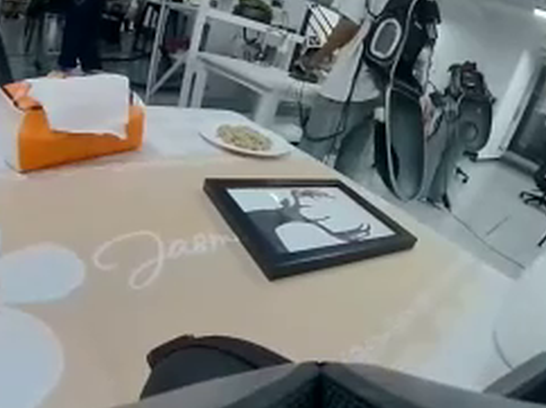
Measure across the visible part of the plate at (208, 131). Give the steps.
Real size ≈ 14.5 cm
Opposite edges: (202, 128), (288, 149)
Size in pixels = √((288 − 202)² + (149 − 128)²) = 89 px
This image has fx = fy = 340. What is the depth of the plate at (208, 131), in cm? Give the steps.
Distance = focal length × real size ÷ size in pixels = 340 × 14.5 ÷ 89 = 55.4 cm
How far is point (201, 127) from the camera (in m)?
0.537
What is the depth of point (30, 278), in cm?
18.4
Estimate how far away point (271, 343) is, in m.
0.211
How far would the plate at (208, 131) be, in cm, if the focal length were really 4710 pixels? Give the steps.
Distance = focal length × real size ÷ size in pixels = 4710 × 14.5 ÷ 89 = 767.4 cm
